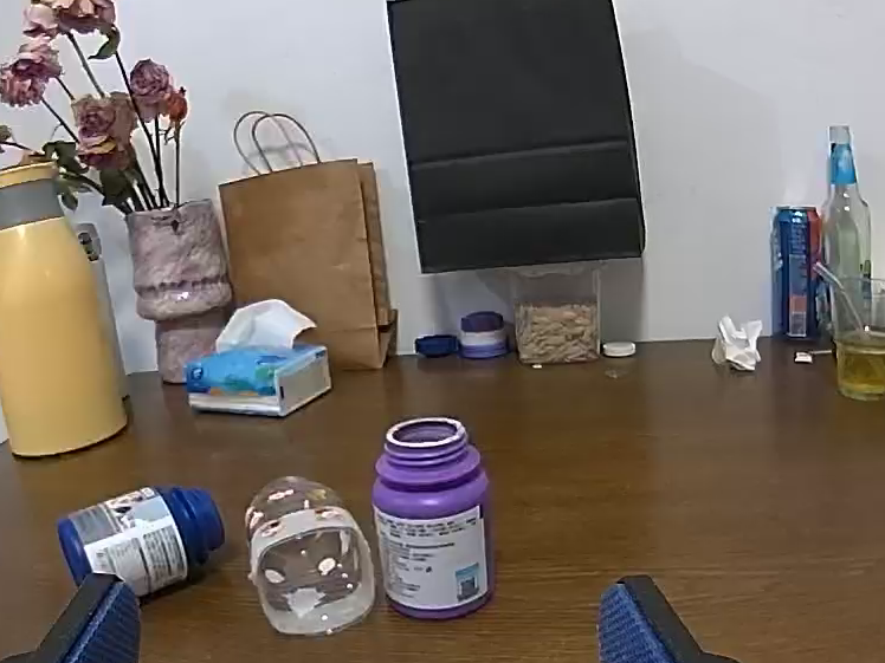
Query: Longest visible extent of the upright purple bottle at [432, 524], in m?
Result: 0.108 m
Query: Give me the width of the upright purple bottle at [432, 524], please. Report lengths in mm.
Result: 58 mm
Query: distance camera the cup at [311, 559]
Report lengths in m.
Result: 0.362 m
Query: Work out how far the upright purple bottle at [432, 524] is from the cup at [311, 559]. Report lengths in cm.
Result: 6.4 cm
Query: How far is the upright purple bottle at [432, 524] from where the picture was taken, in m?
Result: 0.359 m
